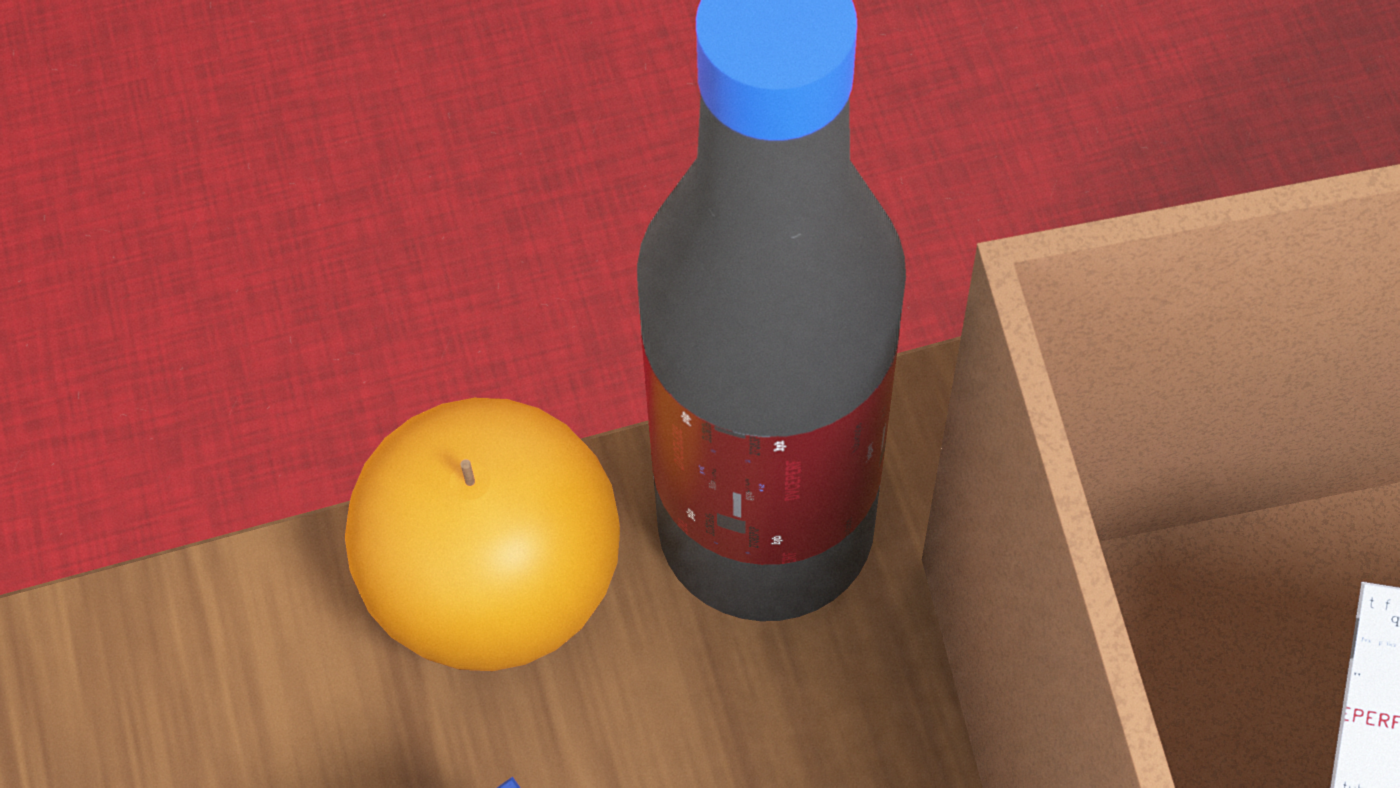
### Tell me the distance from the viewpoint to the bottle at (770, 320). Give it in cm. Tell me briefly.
Roughly 48.8 cm.

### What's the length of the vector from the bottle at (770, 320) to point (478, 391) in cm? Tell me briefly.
roughly 114.8 cm

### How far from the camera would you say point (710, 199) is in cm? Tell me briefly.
I'd estimate 47.1 cm.

